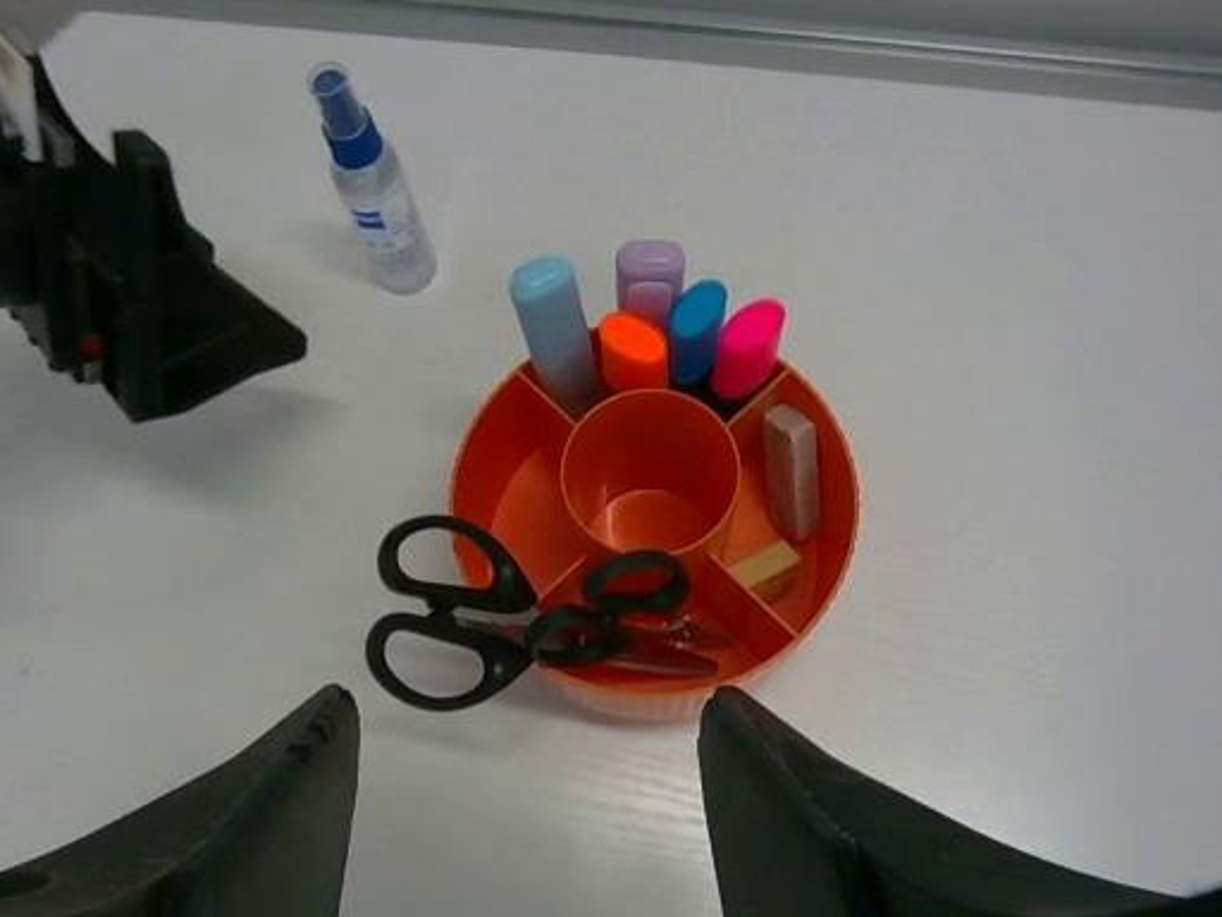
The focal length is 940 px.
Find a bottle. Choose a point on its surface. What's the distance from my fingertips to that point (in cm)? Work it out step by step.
Where the fingertips would meet: pixel (529, 710), depth ≈ 14.9 cm
Bottle: pixel (366, 187), depth ≈ 41.5 cm
Ahead = object depth − fingertip depth = 41.5 − 14.9 = 26.6 cm
Right of the fingertips ≈ -7.6 cm
Down from the fingertips ≈ -19.0 cm
Distance = √(ahead² + right² + down²) = √(26.6² + (-7.6)² + (-19.0)²) = 33.6 cm
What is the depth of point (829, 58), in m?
0.510
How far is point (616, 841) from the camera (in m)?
0.397
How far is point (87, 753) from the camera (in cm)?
43.5
